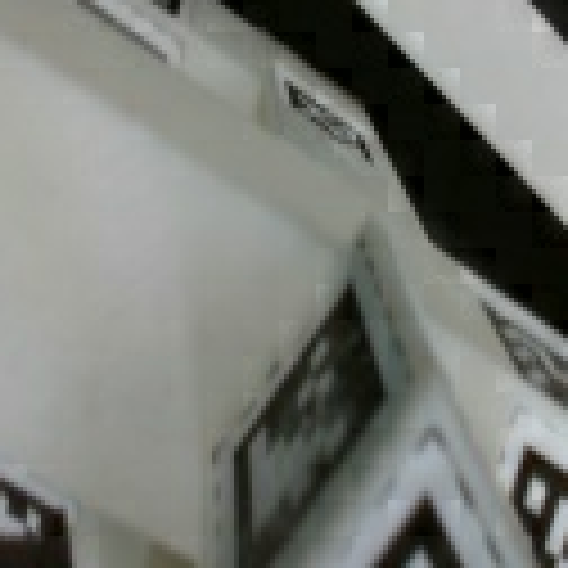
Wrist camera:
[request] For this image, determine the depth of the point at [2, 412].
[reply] 97 millimetres.
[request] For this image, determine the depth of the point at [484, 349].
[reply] 102 millimetres.
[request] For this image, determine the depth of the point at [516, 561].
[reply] 71 millimetres.
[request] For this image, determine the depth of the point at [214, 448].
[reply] 99 millimetres.
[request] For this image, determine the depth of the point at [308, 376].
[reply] 88 millimetres.
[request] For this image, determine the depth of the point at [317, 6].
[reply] 187 millimetres.
